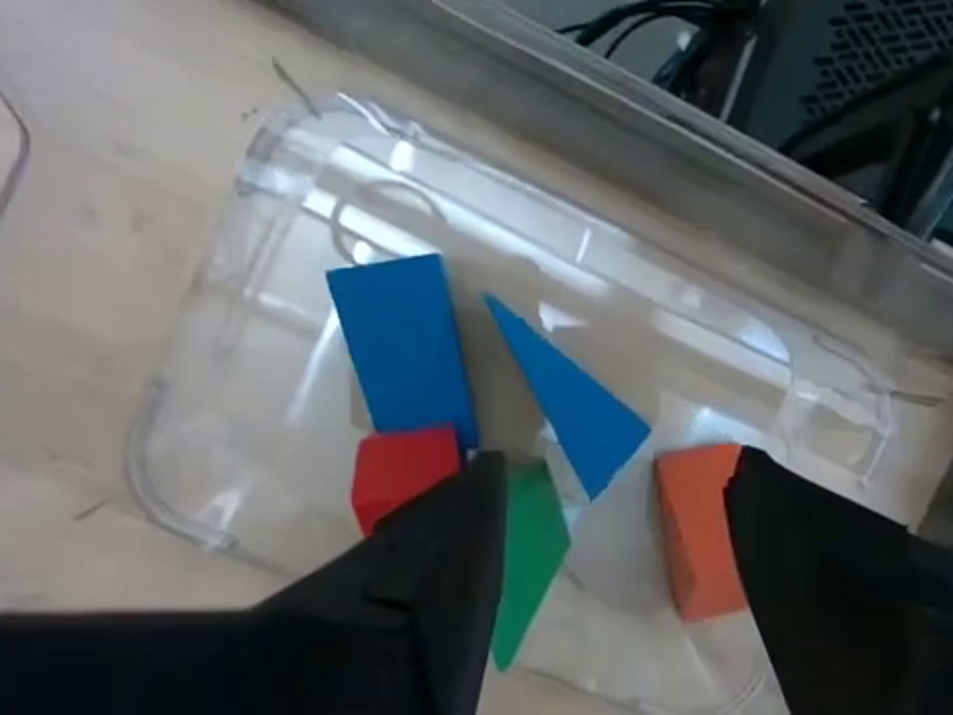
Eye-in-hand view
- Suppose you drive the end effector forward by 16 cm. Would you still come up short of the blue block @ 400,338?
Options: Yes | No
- No
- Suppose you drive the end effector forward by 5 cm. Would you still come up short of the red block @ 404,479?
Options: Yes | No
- Yes
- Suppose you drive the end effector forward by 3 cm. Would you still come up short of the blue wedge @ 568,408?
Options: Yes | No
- Yes
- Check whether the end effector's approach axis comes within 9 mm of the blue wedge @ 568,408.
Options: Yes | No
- No
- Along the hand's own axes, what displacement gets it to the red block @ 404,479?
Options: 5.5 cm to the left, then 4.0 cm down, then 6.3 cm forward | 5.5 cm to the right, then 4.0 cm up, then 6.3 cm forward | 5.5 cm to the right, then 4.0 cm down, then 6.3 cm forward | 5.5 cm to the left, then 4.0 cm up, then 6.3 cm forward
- 5.5 cm to the left, then 4.0 cm down, then 6.3 cm forward
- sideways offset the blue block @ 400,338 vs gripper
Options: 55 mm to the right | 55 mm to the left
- 55 mm to the left
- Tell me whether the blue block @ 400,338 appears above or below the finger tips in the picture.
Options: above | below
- above
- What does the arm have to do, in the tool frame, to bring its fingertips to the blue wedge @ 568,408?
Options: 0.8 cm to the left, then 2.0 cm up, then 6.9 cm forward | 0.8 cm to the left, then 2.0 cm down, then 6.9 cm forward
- 0.8 cm to the left, then 2.0 cm down, then 6.9 cm forward
